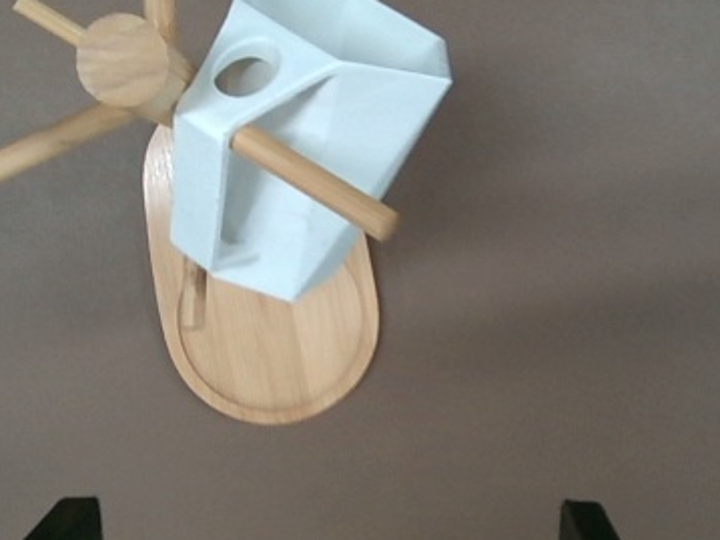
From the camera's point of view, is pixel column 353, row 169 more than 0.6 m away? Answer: no
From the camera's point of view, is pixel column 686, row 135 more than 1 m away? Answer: no
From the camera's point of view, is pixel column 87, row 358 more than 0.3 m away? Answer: yes
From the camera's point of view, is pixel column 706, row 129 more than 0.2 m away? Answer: yes
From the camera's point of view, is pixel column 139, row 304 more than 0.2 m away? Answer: yes
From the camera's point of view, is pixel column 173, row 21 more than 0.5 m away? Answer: no
